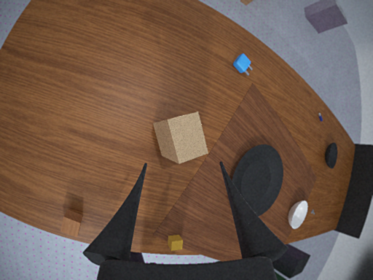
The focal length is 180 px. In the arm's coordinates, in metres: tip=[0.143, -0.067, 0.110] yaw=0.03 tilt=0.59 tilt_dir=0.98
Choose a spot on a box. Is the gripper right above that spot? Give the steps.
Box: at (182, 138)
Where the gripper would land: (152, 150)
Gap right in the image ≈ 0.024 m
Gap up in the image ≈ 0.024 m
Image right, in the arm's axes = (cos(yaw), sin(yaw)) = (cos(0.03), sin(0.03)) = (1.000, 0.030)
Image up, in the arm's axes = (-sin(yaw), cos(yaw)) = (-0.030, 1.000)
Move = gap right * image right + gap up * image up = 0.024 * (1.000, 0.030) + 0.024 * (-0.030, 1.000) = (0.023, 0.025) m
Goal = tip + move = (0.143, -0.067) + (0.023, 0.025) = (0.166, -0.042) m
Distance to move = sqrt(0.023^2 + 0.025^2) = 0.034 m
Lined up (within 0.02 m)? 0.034 >= 0.02, so no
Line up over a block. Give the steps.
Block: at (175, 242)
Where the gripper would land: (152, 150)
Gap right in the image ≈ 0.031 m
Gap up in the image ≈ -0.195 m
Image right, in the arm's axes = (cos(yaw), sin(yaw)) = (cos(0.03), sin(0.03)) = (1.000, 0.030)
Image up, in the arm's axes = (-sin(yaw), cos(yaw)) = (-0.030, 1.000)
Move = gap right * image right + gap up * image up = 0.031 * (1.000, 0.030) + (-0.195) * (-0.030, 1.000) = (0.037, -0.194) m
Goal = tip + move = (0.143, -0.067) + (0.037, -0.194) = (0.180, -0.261) m
Distance to move = sqrt(0.037^2 + (-0.194)^2) = 0.197 m
Lined up already (within 0.02 m)? 0.197 >= 0.02, so no
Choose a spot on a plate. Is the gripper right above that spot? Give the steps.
Plate: at (259, 177)
Where the gripper would land: (152, 150)
Gap right in the image ≈ 0.279 m
Gap up in the image ≈ -0.090 m
Image right, in the arm's axes = (cos(yaw), sin(yaw)) = (cos(0.03), sin(0.03)) = (1.000, 0.030)
Image up, in the arm's axes = (-sin(yaw), cos(yaw)) = (-0.030, 1.000)
Move = gap right * image right + gap up * image up = 0.279 * (1.000, 0.030) + (-0.090) * (-0.030, 1.000) = (0.282, -0.082) m
Goal = tip + move = (0.143, -0.067) + (0.282, -0.082) = (0.425, -0.149) m
Distance to move = sqrt(0.282^2 + (-0.082)^2) = 0.294 m
Lined up (within 0.02 m)? 0.294 >= 0.02, so no
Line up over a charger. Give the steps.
Charger: at (242, 64)
Where the gripper would land: (152, 150)
Gap right in the image ≈ 0.212 m
Gap up in the image ≈ 0.194 m
Image right, in the arm's axes = (cos(yaw), sin(yaw)) = (cos(0.03), sin(0.03)) = (1.000, 0.030)
Image up, in the arm's axes = (-sin(yaw), cos(yaw)) = (-0.030, 1.000)
Move = gap right * image right + gap up * image up = 0.212 * (1.000, 0.030) + 0.194 * (-0.030, 1.000) = (0.206, 0.200) m
Goal = tip + move = (0.143, -0.067) + (0.206, 0.200) = (0.349, 0.133) m
Distance to move = sqrt(0.206^2 + 0.200^2) = 0.287 m
Lined up already (within 0.02 m)? 0.287 >= 0.02, so no
